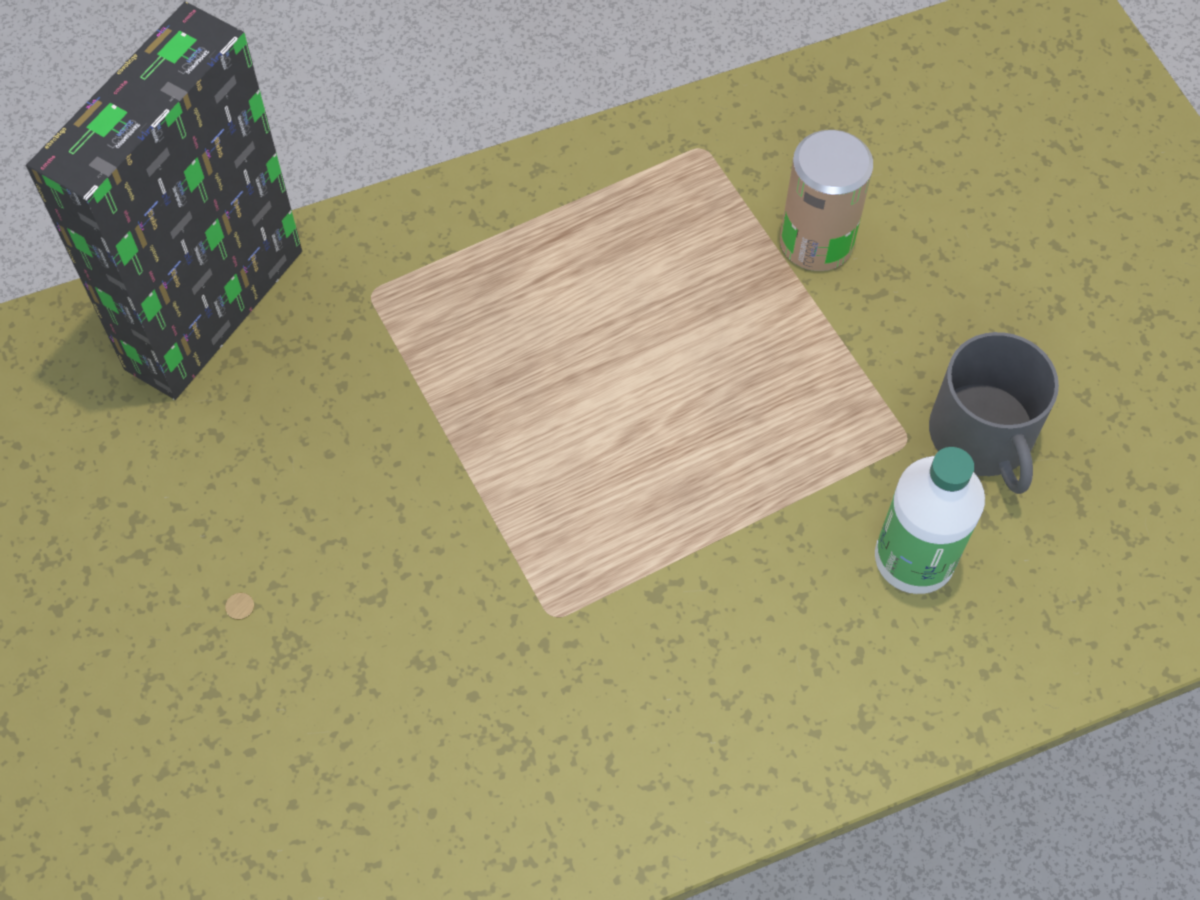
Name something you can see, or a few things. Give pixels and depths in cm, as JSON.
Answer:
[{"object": "mug", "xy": [997, 395], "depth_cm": 144.2}, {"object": "can", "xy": [825, 199], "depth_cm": 140.5}]

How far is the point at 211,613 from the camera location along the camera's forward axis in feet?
4.43

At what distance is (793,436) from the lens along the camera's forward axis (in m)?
1.43

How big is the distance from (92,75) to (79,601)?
1403 mm

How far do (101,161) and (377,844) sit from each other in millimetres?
534

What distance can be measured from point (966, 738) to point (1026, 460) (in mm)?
222

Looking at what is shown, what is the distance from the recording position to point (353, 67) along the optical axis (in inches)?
100.18

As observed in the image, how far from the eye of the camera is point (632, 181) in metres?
1.55

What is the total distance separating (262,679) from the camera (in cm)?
132.6

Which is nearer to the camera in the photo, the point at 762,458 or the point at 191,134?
the point at 191,134

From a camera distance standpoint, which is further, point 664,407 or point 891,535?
point 664,407

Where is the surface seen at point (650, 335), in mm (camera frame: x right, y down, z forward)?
(44, -99, 1471)

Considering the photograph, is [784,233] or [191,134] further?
[784,233]

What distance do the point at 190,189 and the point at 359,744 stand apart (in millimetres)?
442

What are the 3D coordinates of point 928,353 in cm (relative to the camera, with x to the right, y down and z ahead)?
(28.2, -8.3, 146.5)

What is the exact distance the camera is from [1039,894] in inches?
78.12

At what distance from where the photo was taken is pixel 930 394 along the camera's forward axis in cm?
144.6

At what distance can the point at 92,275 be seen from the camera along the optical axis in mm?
1304
